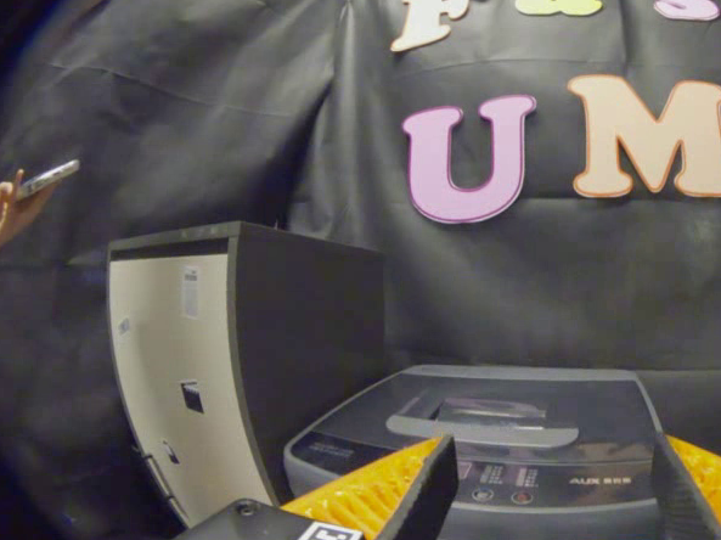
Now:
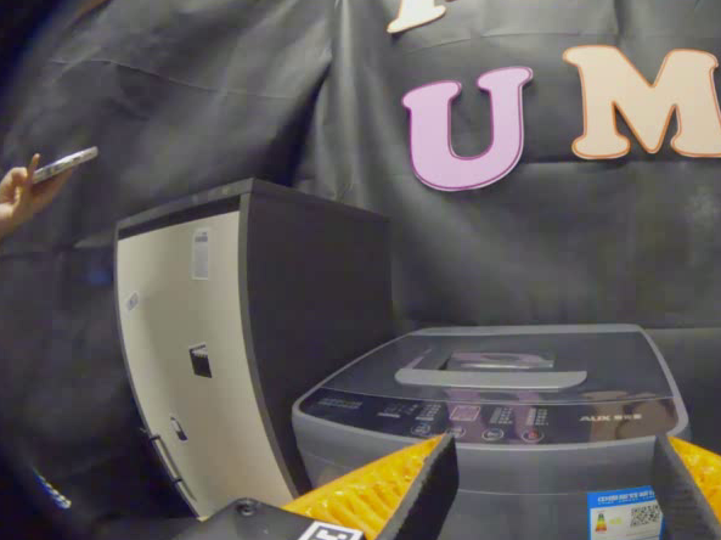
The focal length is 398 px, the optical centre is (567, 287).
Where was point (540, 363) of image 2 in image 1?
[533, 412]
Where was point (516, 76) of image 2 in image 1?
[519, 105]
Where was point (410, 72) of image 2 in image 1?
[411, 95]
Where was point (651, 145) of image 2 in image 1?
[654, 183]
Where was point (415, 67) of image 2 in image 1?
[416, 90]
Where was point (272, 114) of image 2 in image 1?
[271, 133]
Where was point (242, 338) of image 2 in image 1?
[232, 379]
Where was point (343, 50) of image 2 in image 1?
[345, 67]
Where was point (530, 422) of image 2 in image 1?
[520, 483]
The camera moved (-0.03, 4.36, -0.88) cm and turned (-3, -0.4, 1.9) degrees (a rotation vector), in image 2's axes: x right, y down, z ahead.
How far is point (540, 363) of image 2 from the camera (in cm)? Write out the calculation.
Same point in image 1: (533, 412)
Lens distortion: too large to triangulate
Depth by eye ~ 44.1 cm
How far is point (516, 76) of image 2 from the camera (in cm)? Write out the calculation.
Same point in image 1: (519, 105)
Lens distortion: too large to triangulate
Depth by eye ~ 70.9 cm
